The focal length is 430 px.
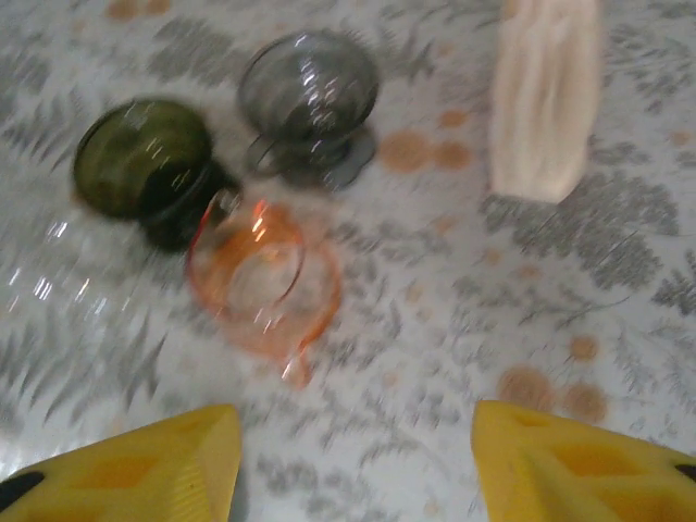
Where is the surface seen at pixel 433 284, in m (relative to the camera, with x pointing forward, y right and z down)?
(0.334, 0.065, 0.019)

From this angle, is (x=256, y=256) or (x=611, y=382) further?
(x=256, y=256)

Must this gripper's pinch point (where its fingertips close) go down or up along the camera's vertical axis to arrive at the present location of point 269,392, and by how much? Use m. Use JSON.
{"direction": "down", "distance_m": 0.063}

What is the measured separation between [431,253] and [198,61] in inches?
12.34

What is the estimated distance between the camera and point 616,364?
0.30 meters

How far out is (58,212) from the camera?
15.32 inches

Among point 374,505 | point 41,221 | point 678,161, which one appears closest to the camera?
point 374,505

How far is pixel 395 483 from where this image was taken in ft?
0.95

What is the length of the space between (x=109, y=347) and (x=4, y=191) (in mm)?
202

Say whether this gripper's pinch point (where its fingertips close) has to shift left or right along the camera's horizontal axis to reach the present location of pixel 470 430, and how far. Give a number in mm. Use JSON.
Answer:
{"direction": "right", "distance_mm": 82}

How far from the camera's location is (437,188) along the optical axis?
362 millimetres

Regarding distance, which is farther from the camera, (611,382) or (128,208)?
(128,208)

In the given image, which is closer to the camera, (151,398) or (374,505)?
(374,505)

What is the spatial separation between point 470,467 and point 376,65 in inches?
14.10

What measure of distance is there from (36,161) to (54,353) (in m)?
0.20

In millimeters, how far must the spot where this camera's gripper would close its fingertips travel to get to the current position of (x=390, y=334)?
234

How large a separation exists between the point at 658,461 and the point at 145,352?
13.69 inches

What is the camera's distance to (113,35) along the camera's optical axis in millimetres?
459

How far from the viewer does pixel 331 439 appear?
30.3 cm

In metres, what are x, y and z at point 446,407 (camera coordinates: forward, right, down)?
(0.303, 0.068, 0.105)

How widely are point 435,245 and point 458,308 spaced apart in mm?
54

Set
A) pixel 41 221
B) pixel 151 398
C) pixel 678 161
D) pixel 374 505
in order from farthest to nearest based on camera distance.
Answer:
pixel 41 221 > pixel 678 161 > pixel 151 398 > pixel 374 505

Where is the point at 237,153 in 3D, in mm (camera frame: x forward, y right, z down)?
(393, -105, -99)

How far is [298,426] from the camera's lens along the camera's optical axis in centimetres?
30.8

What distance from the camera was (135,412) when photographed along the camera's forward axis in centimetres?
32.2

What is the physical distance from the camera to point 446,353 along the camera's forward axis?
0.32m

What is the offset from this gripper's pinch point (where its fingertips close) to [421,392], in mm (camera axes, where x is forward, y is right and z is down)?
(215, 50, 60)
